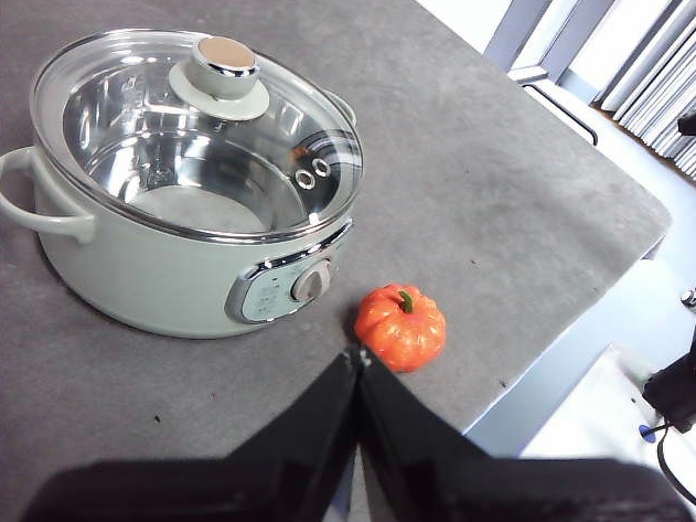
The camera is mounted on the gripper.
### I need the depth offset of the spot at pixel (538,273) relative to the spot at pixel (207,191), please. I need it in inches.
4.5 in

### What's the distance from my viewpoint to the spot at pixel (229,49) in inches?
13.9 in

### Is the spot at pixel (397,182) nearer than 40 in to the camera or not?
Yes

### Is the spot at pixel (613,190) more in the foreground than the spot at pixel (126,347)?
No

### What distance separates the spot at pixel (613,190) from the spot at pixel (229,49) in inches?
28.3 in

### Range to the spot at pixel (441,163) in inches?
28.4 in

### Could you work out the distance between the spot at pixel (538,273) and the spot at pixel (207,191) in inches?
16.0 in

